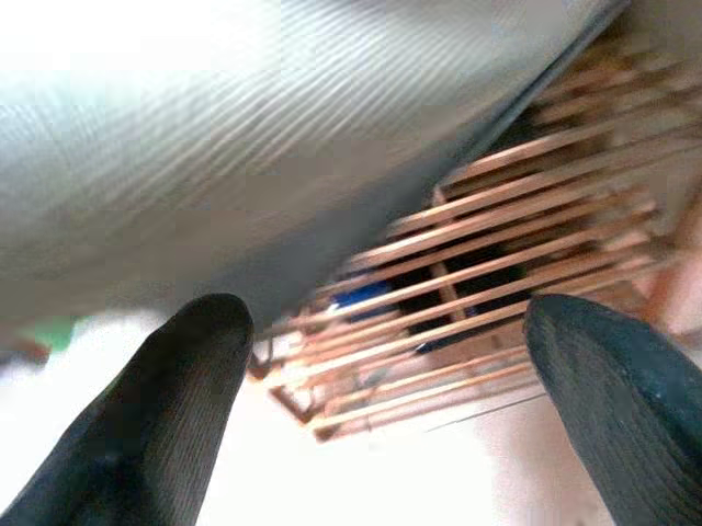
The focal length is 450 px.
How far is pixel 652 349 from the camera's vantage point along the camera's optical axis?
67 millimetres

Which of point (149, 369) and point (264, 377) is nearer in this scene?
point (149, 369)

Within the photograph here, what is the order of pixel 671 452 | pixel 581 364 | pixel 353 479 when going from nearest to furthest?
pixel 671 452 → pixel 581 364 → pixel 353 479

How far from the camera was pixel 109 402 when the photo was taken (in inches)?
2.45

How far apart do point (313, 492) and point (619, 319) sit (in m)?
0.744

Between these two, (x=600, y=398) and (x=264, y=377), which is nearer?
(x=600, y=398)

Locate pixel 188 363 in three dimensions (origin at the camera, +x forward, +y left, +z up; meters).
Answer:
(0.071, 0.027, -0.016)

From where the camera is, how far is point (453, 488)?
0.659 m

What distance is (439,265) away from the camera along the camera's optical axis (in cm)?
51.2

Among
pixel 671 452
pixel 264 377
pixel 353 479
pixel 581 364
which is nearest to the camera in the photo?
pixel 671 452

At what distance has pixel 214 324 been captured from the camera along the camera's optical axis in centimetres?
8.3

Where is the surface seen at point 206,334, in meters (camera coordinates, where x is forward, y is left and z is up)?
(0.079, 0.026, -0.013)

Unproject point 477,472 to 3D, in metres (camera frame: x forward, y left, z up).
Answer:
(0.662, -0.187, -0.314)

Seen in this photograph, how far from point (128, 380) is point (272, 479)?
771 mm

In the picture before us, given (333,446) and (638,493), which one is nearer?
(638,493)

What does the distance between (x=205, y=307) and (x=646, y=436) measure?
0.254 ft

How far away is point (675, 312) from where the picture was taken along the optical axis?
0.615 m

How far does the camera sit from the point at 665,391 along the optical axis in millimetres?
60

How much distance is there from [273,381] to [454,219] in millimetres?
321

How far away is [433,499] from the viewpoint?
2.159 feet

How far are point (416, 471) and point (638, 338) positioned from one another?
696 millimetres

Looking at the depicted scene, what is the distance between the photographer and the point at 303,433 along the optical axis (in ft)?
2.554

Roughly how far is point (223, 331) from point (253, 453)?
783mm
